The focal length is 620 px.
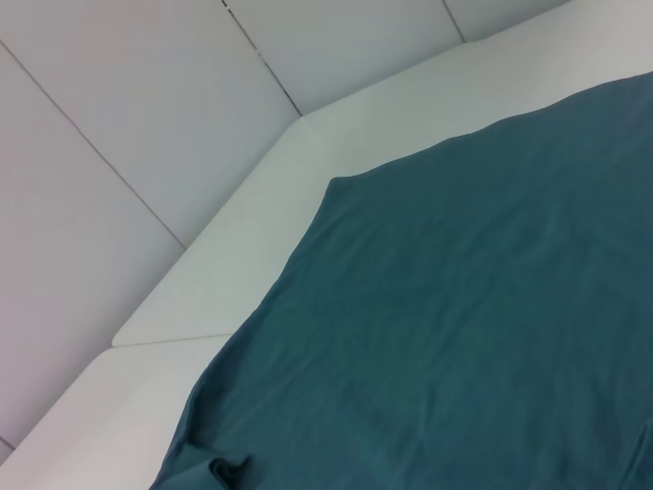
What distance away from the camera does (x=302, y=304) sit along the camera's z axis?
626 mm

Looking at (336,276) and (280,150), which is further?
(280,150)

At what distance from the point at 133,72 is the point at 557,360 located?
2.847ft

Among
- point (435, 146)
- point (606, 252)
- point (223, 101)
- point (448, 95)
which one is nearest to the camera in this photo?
point (606, 252)

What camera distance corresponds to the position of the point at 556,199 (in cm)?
51.5

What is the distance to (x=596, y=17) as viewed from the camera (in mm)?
762

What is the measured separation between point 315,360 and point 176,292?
42.4cm

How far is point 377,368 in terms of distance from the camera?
1.573ft

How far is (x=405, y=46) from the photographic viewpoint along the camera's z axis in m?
1.04

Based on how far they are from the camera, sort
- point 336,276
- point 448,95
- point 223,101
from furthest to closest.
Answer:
point 223,101
point 448,95
point 336,276

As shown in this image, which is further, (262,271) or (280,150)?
(280,150)

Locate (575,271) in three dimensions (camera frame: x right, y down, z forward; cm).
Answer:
(17.0, 1.6, 43.6)

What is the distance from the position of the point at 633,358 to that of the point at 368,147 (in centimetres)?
58.3

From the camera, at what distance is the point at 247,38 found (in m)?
1.18

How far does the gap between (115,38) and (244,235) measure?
398mm

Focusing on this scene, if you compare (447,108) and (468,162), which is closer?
(468,162)

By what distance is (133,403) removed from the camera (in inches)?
27.56

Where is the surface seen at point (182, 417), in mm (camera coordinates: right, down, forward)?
(-136, 153, 562)

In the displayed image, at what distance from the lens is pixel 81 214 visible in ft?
3.09

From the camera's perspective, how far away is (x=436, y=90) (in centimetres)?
90.1

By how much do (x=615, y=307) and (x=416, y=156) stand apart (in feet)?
1.30

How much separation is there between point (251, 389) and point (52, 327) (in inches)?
18.44

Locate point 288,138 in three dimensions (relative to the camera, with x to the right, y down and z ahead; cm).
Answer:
(-8.5, -21.1, 118.6)
